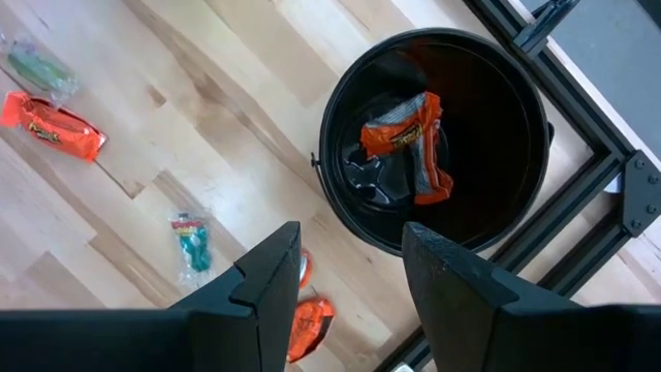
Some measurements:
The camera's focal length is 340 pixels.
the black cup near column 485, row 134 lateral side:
right
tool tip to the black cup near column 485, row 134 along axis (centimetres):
17
